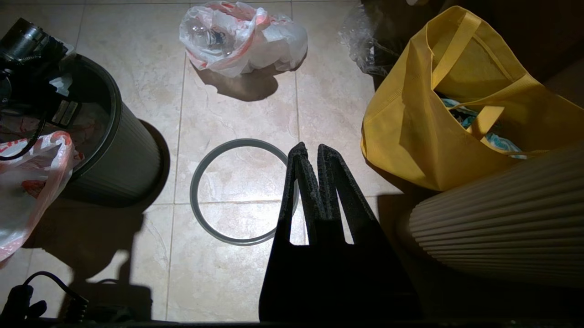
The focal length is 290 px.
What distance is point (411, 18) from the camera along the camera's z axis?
3.329 feet

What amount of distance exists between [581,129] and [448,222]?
0.263 m

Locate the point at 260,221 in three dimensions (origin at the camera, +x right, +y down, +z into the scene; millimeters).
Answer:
(-77, 146, 785)

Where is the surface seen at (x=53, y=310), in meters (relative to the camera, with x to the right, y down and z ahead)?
(-0.533, 0.328, 0.671)

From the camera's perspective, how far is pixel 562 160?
33.5 cm

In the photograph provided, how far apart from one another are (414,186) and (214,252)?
62.0 cm

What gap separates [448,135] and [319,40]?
2.236 ft

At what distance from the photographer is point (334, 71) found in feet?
3.295

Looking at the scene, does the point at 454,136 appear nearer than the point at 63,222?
Yes

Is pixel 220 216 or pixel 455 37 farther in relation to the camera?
pixel 220 216

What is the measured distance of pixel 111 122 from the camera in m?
0.525

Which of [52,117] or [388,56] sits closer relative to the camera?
[52,117]

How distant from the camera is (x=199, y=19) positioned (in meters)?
0.843

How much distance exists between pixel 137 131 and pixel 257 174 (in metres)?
0.322

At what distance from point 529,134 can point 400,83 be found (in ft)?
0.867

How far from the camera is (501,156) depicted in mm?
458

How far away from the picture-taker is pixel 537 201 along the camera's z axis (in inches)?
14.38

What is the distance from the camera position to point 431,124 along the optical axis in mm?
581

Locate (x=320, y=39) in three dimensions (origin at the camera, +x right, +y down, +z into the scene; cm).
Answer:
(10.8, -44.8, 103.9)

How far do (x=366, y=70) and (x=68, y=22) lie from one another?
103.0 centimetres

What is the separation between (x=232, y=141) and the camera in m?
0.858
